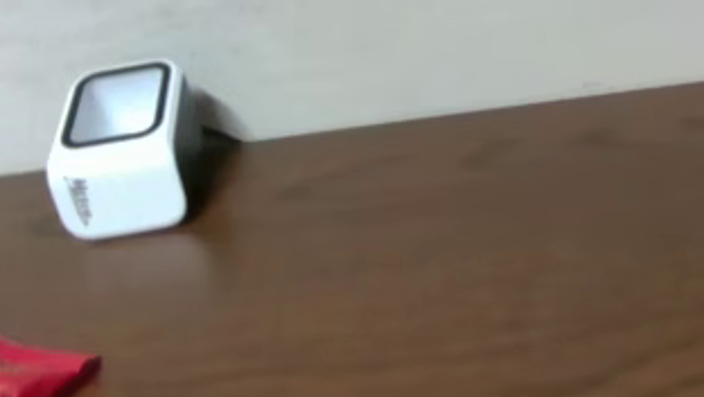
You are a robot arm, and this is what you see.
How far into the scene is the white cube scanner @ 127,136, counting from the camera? It's about 0.493 metres away.
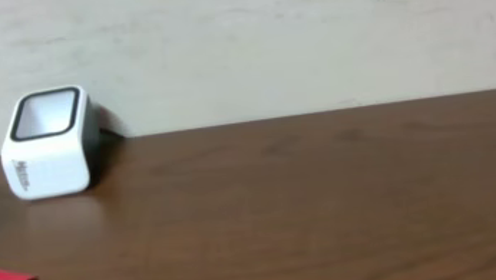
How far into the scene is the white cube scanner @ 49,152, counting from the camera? It's about 0.482 metres away.
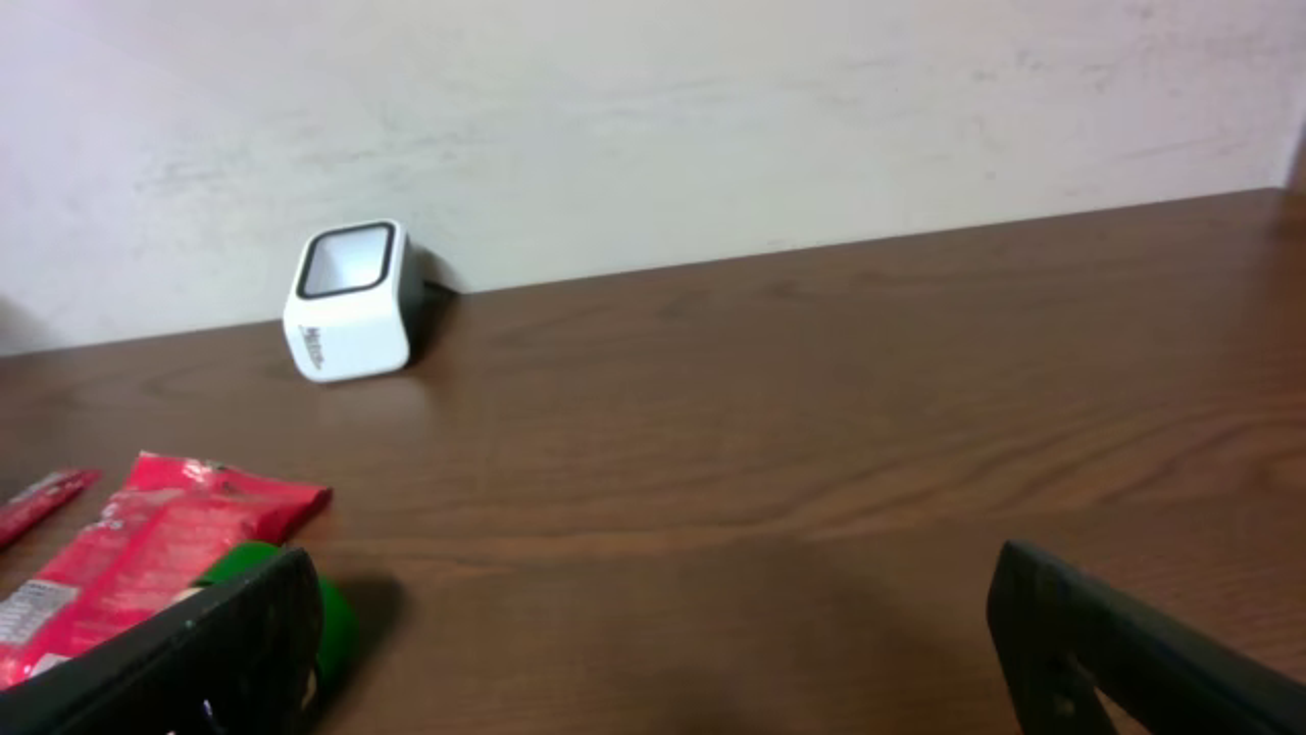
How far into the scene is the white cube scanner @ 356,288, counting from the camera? It's about 0.493 metres away.
